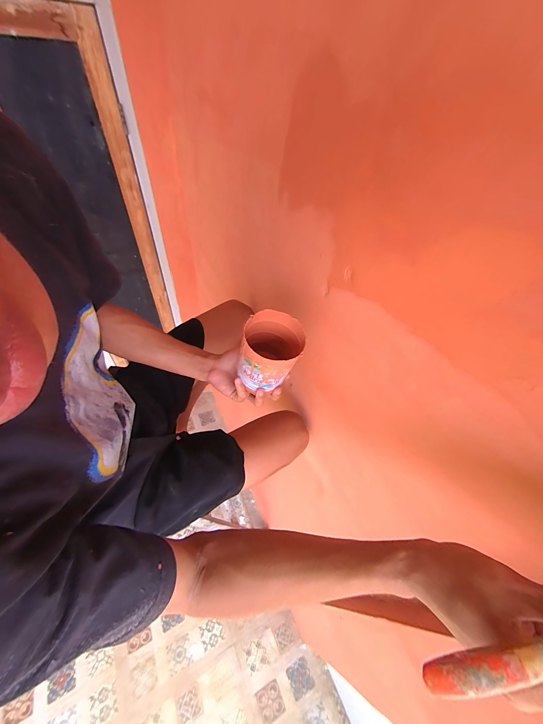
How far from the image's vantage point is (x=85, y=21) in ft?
2.280

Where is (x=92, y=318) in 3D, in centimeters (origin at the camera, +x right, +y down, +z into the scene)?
(-23.6, -5.9, 34.8)

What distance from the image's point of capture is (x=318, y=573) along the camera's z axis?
0.270 metres

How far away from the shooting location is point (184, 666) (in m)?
1.312

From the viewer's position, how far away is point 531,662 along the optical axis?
0.510 feet

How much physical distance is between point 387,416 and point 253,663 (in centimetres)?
165.7

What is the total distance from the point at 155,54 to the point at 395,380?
1179 mm

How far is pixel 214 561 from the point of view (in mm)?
304

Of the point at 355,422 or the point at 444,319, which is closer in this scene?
the point at 444,319

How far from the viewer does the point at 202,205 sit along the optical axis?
3.300 feet

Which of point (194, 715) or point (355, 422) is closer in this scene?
point (355, 422)

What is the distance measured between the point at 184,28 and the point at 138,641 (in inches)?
93.80

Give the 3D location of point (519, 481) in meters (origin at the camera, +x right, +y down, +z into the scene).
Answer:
(0.246, 0.117, 0.274)

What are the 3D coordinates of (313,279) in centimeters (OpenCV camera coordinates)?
(7.2, -14.5, 46.0)

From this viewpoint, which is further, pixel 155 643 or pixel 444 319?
pixel 155 643

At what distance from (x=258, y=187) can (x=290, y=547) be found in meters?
0.614

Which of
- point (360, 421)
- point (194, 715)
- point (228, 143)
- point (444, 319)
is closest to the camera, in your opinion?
point (444, 319)

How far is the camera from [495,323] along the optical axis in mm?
248

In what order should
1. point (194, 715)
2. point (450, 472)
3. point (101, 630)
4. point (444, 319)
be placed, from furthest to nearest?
point (194, 715), point (450, 472), point (444, 319), point (101, 630)

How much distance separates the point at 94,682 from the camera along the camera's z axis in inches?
48.62

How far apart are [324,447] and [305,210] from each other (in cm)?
48.9

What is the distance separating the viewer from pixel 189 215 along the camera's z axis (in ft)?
3.601

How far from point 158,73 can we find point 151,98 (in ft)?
0.237
